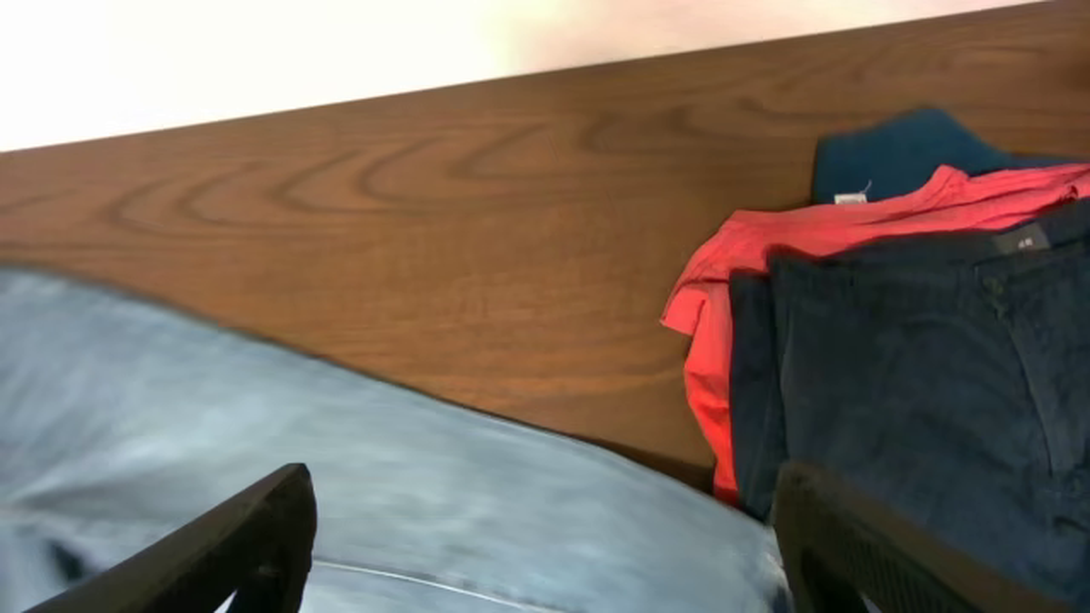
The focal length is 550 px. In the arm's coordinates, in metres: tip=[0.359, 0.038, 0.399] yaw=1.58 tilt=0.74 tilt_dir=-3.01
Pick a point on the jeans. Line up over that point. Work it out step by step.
Jeans: at (486, 516)
Going straight down, the gripper lands at: (593, 482)
Offset right in the picture: about -0.095 m
Offset up in the picture: about -0.029 m
Picture right, in the arm's axes = (cos(yaw), sin(yaw)) = (cos(1.58), sin(1.58)) = (-0.009, 1.000)
Picture up, in the arm's axes = (-sin(yaw), cos(yaw)) = (-1.000, -0.009)
Move = offset right * picture right + offset up * picture up = -0.095 * (-0.009, 1.000) + (-0.029) * (-1.000, -0.009) = (0.030, -0.095) m
Goal = tip + move = (0.359, 0.038) + (0.030, -0.095) = (0.389, -0.057) m
Length of the move = sqrt(0.030^2 + (-0.095)^2) = 0.100 m
Lined up already (within 0.02 m)? 0.100 >= 0.02, so no
